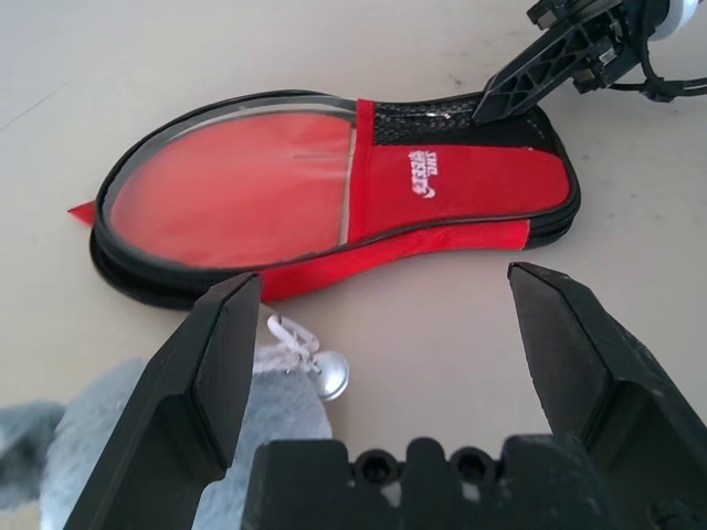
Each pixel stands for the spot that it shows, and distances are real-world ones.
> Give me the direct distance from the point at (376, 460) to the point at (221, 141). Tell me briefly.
About 28.6 centimeters.
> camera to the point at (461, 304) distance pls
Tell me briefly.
Roughly 21.5 centimeters.
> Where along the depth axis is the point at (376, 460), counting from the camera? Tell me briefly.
About 6.4 centimeters.
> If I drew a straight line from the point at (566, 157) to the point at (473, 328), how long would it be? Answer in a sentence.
I'd say 12.2 centimeters.
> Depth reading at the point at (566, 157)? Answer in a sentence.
The point at (566, 157) sits about 25.1 centimeters away.
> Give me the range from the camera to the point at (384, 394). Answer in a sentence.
It's 18.7 centimeters away.
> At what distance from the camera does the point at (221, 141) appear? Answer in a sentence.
Its depth is about 30.7 centimeters.
